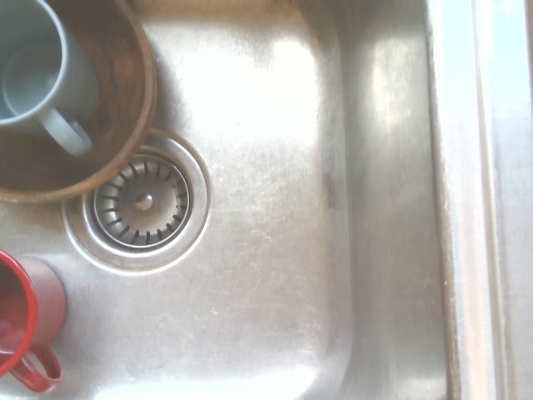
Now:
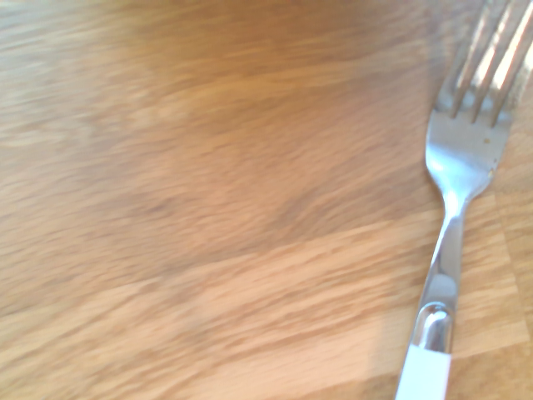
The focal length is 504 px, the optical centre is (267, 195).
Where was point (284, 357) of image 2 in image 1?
out of view
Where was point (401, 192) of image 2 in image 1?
out of view
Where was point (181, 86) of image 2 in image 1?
out of view
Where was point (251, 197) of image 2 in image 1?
out of view
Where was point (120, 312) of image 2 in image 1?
out of view
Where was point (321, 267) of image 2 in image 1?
out of view
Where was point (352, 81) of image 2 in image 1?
out of view
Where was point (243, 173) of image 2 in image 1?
out of view
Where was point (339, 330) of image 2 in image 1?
out of view
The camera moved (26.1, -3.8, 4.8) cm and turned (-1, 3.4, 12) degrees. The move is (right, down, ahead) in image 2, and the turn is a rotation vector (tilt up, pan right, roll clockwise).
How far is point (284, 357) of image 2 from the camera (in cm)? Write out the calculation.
Same point in image 1: out of view, so can't triangulate
Depth by eye ≈ 15.2 cm
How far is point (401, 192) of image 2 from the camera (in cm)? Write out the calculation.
Same point in image 1: out of view, so can't triangulate
Depth by eye ≈ 15.6 cm
